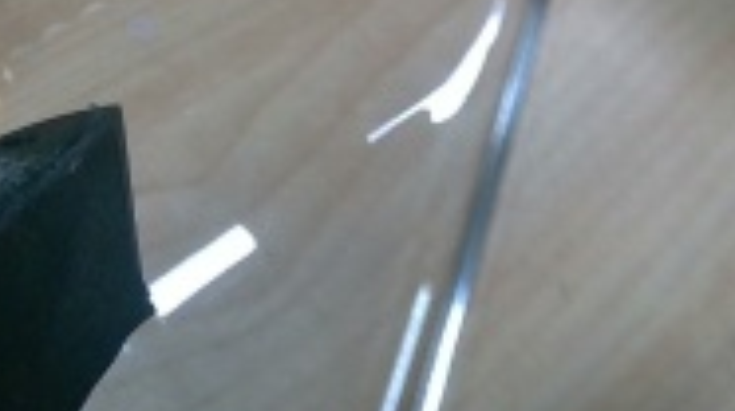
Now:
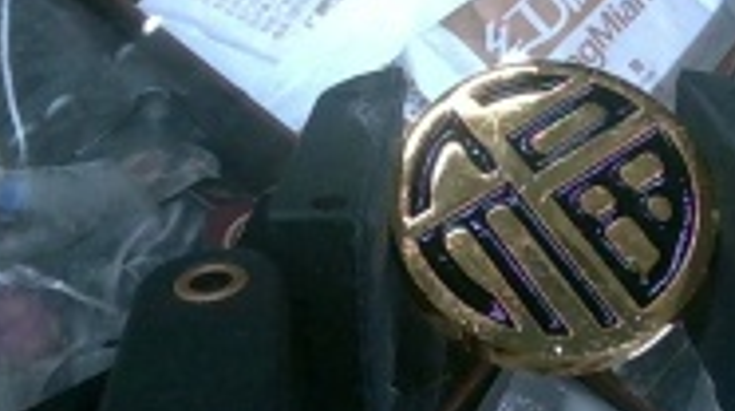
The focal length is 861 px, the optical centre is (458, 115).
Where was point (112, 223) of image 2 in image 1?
out of view
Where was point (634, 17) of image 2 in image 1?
out of view
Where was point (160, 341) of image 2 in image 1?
on the gripper
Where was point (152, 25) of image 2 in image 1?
out of view
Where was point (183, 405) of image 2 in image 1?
on the gripper
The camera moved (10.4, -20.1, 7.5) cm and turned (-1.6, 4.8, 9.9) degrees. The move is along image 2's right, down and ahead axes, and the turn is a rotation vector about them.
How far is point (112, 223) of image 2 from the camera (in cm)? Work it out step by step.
Same point in image 1: out of view, so can't triangulate
Depth by eye ≈ 13.9 cm
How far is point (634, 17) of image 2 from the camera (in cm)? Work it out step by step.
Same point in image 1: out of view, so can't triangulate
Depth by eye ≈ 17.6 cm
